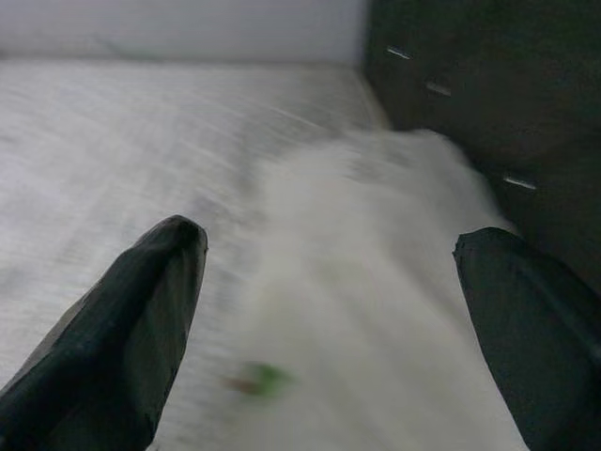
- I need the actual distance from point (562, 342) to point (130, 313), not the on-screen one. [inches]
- ~2.8 inches.
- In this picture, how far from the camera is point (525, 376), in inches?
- ~2.9 inches.
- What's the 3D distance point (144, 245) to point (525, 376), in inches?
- ~3.1 inches.
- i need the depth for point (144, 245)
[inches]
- ~3.1 inches.
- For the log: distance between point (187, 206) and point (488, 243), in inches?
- ~27.0 inches.
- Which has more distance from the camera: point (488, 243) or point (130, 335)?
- Point (488, 243).
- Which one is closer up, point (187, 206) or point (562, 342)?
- Point (562, 342).
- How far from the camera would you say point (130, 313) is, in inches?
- ~2.4 inches.
